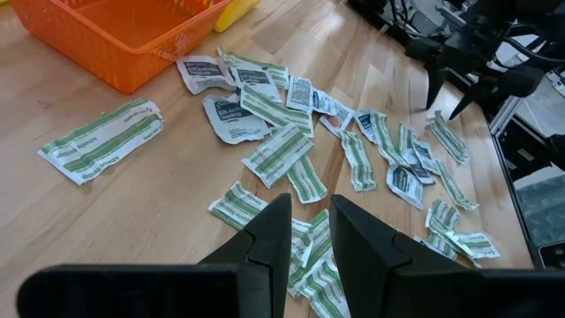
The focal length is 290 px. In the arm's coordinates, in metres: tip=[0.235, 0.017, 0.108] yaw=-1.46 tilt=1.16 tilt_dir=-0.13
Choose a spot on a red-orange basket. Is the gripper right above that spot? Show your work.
Red-orange basket: pixel (86, 34)
Where the gripper would land: (217, 294)
Offset right in the image ≈ -0.129 m
Offset up in the image ≈ 0.124 m
Image right, in the arm's axes = (cos(yaw), sin(yaw)) = (cos(-1.46), sin(-1.46)) = (0.111, -0.994)
Image up, in the arm's axes = (-sin(yaw), cos(yaw)) = (0.994, 0.111)
Move = offset right * image right + offset up * image up = -0.129 * (0.111, -0.994) + 0.124 * (0.994, 0.111) = (0.109, 0.142) m
Target = tip + move = (0.235, 0.017) + (0.109, 0.142) = (0.344, 0.159) m
Length of the move = sqrt(0.109^2 + 0.142^2) = 0.179 m
Lined up (within 0.02 m)? 0.179 >= 0.02, so no
